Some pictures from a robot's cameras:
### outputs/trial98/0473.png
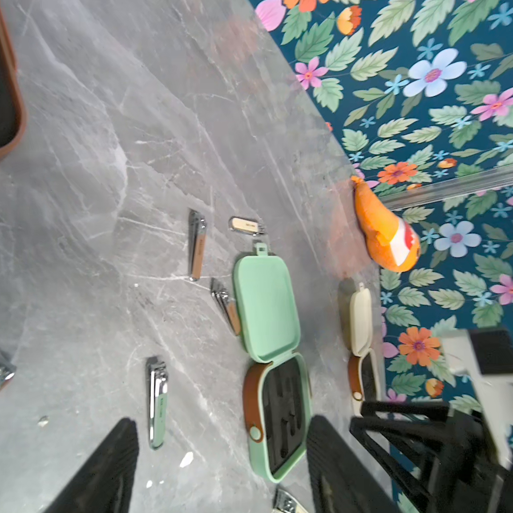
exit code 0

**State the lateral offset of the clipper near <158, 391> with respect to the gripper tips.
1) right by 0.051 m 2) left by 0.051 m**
2) left by 0.051 m

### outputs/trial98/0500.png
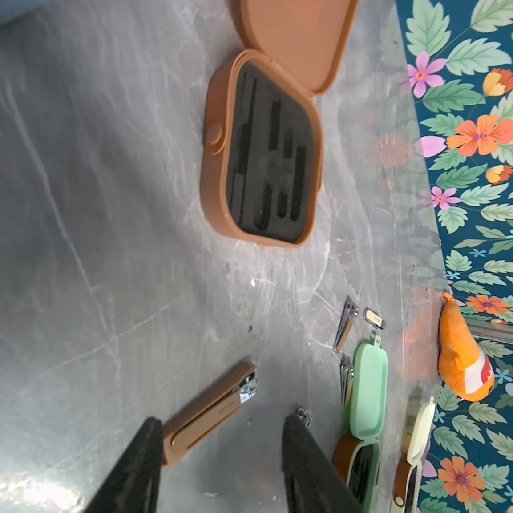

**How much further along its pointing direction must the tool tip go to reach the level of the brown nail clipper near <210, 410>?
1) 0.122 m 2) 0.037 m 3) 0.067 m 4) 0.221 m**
3) 0.067 m

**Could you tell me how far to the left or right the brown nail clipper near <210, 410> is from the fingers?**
left by 0.011 m

